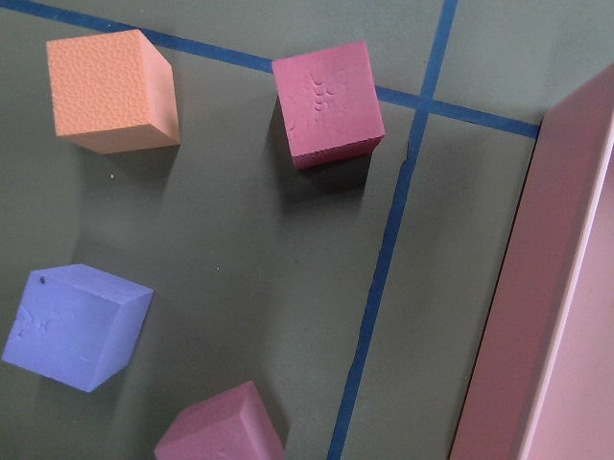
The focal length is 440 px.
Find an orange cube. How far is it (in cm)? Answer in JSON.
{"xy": [111, 79], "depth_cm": 27.6}
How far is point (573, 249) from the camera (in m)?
0.235
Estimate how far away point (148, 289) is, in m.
0.329
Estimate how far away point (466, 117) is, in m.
0.331
